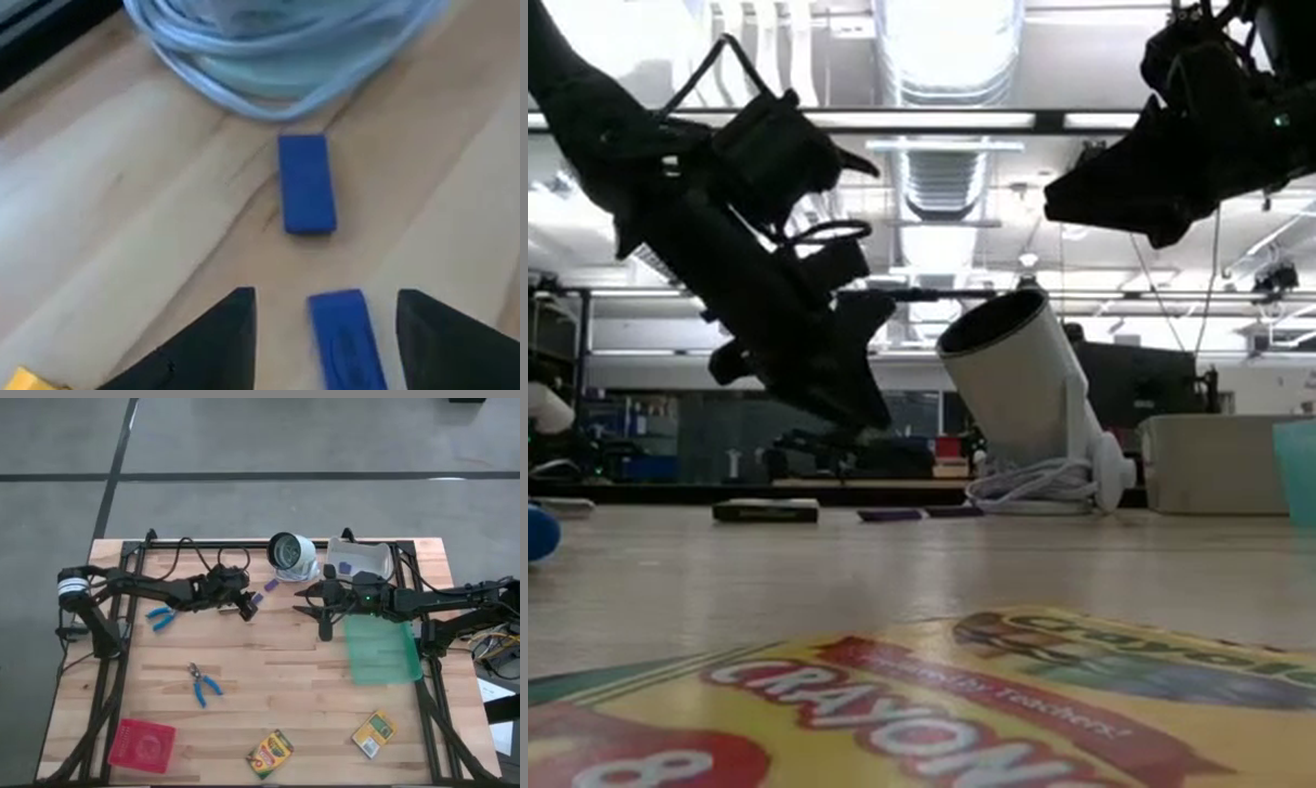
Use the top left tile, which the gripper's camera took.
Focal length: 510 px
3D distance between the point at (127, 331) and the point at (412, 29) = 170 mm.
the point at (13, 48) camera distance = 246 mm.
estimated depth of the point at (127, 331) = 175 mm.
